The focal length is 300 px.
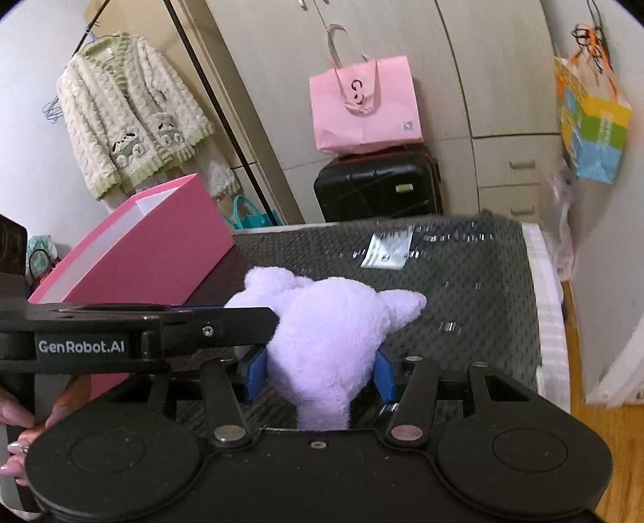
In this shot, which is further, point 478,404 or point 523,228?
point 523,228

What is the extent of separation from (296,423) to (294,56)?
1.018 meters

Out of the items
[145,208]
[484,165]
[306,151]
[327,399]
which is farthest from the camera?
[306,151]

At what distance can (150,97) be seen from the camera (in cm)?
88.7

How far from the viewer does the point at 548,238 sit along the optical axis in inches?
33.59

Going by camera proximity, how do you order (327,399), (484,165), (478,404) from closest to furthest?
(478,404) → (327,399) → (484,165)

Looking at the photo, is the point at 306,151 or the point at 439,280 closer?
the point at 439,280

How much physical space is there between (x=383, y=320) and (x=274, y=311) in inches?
2.08

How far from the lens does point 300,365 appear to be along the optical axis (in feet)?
0.424

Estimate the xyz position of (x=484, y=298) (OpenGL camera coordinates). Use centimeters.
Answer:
(12.3, -1.4, -19.6)

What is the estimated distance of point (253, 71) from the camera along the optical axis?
0.844m

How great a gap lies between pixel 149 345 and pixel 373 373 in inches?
3.95

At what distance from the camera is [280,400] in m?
0.192

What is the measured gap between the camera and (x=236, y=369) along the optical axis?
106 millimetres

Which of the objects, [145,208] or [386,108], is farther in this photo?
[386,108]

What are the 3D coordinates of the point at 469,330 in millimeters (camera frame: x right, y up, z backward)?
(103, -34, -181)

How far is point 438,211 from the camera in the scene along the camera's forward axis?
0.839m

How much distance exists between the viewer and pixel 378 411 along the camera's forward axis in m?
0.163

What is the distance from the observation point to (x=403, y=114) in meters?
0.702

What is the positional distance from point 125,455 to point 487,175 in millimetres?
1118

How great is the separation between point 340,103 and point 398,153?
227mm

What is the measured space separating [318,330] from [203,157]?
50.56 inches

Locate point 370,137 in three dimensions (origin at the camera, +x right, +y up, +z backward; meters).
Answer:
(0.152, 0.401, -0.770)
